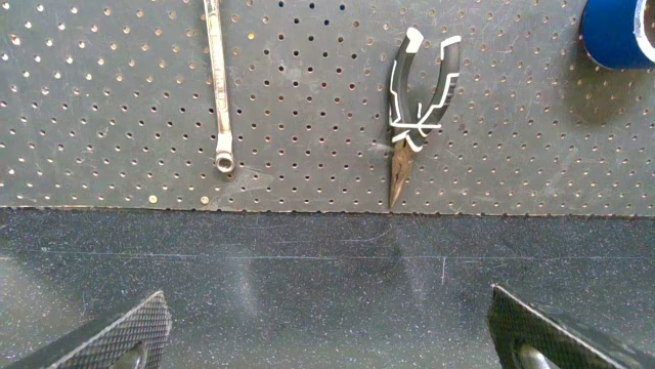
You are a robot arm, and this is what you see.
- sideways and up-down end effector shift to the tape roll seen at (619, 31): right by 22.8 cm / up by 6.7 cm
- the pliers seen at (402, 78) L-R distance from jaws: right by 5.8 cm
- TCP advance needed to reach the tape roll seen at (619, 31): 24.1 cm
